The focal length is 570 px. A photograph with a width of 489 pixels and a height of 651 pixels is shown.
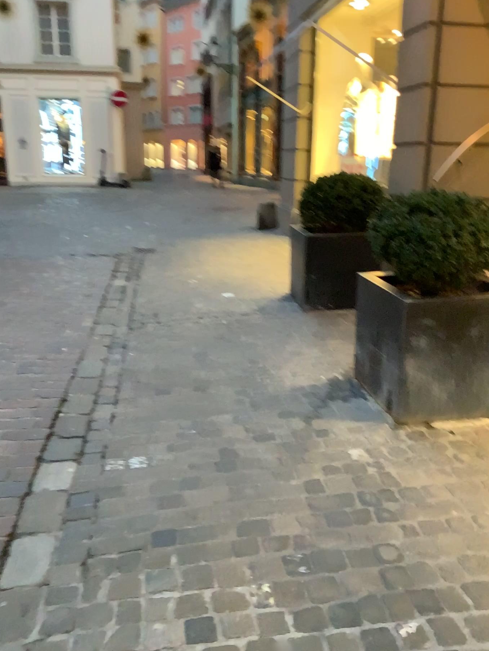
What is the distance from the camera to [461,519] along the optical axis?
6.50 ft

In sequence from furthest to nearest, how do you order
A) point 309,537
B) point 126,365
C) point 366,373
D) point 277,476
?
point 126,365
point 366,373
point 277,476
point 309,537

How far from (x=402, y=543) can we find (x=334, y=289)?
2.78m

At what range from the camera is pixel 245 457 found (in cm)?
242

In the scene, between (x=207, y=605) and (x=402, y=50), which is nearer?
(x=207, y=605)

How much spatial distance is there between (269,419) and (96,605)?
50.6 inches

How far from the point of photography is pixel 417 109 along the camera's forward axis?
166 inches

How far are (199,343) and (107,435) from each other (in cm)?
126

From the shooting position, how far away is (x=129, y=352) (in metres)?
3.63

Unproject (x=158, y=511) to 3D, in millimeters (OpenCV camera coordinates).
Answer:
(-307, 667, 2064)

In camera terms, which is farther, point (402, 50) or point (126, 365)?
point (402, 50)

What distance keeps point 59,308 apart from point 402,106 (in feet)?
10.1

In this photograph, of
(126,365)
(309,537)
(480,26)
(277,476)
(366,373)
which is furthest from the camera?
(480,26)

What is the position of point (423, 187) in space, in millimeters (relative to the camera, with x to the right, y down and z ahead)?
(1338, -1032, 4253)

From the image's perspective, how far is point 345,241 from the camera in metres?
4.30

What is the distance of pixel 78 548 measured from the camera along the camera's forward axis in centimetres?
187

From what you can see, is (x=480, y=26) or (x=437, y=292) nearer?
(x=437, y=292)

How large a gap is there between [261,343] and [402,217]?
1426 mm

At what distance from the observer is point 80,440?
101 inches

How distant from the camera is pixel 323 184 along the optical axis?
4.39 m

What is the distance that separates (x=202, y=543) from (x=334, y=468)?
68cm

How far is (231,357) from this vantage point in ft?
11.6

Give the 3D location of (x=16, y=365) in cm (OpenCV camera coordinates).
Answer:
(-135, 24, 339)
